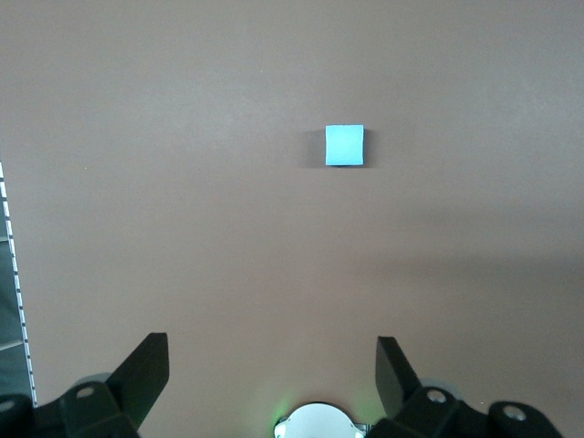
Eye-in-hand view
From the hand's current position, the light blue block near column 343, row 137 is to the right.
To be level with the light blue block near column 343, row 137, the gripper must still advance 16 in.
